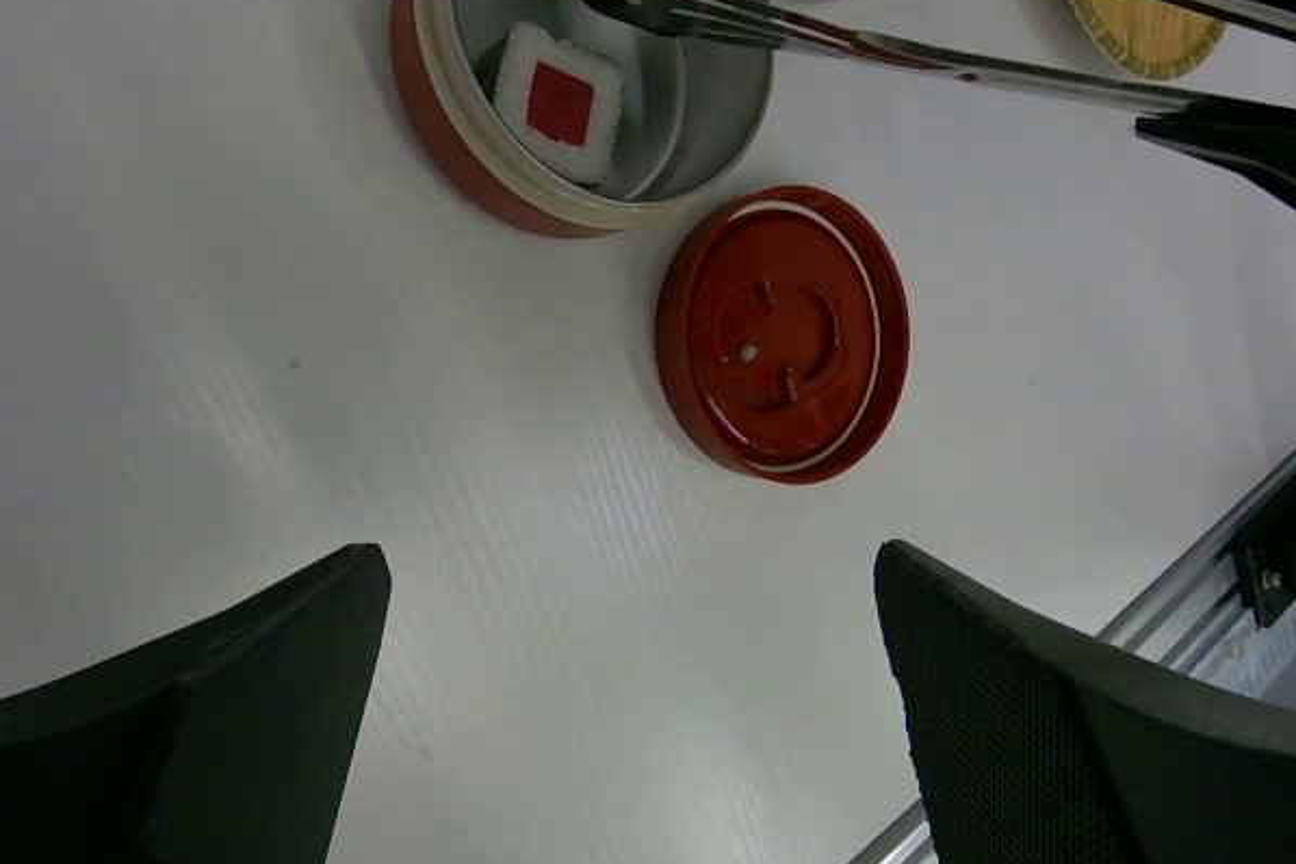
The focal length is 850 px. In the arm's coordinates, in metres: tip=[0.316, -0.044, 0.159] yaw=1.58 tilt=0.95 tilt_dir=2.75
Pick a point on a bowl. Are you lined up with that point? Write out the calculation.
Bowl: pixel (456, 152)
Spot straight below the gripper: (415, 507)
Offset right in the image ≈ 0.005 m
Offset up in the image ≈ 0.107 m
Image right, in the arm's axes = (cos(yaw), sin(yaw)) = (cos(1.58), sin(1.58)) = (-0.009, 1.000)
Image up, in the arm's axes = (-sin(yaw), cos(yaw)) = (-1.000, -0.009)
Move = offset right · image right + offset up · image up = 0.005 · (-0.009, 1.000) + 0.107 · (-1.000, -0.009) = (-0.107, 0.004) m
New position = tip + move = (0.316, -0.044) + (-0.107, 0.004) = (0.209, -0.040) m
Length of the move = √((-0.107)² + 0.004²) = 0.107 m
Lined up (within 0.02 m)? 0.107 ≥ 0.02, so no
